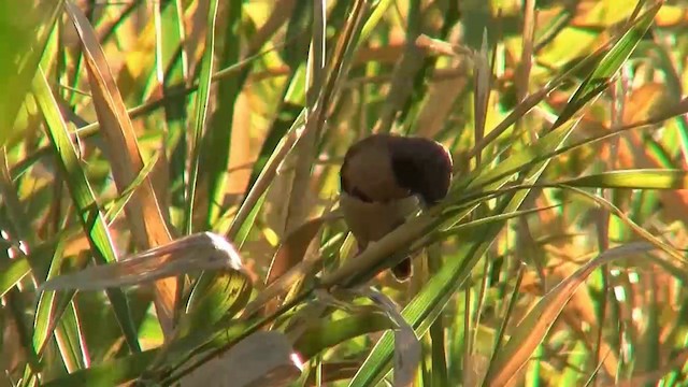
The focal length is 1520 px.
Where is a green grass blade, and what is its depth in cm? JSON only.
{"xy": [83, 201], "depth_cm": 78.9}
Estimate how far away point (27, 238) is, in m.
0.838
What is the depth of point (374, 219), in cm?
77.3
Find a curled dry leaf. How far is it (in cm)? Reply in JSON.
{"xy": [155, 264], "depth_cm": 70.2}
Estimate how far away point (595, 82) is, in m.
0.808
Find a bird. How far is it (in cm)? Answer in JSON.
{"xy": [391, 186], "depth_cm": 78.6}
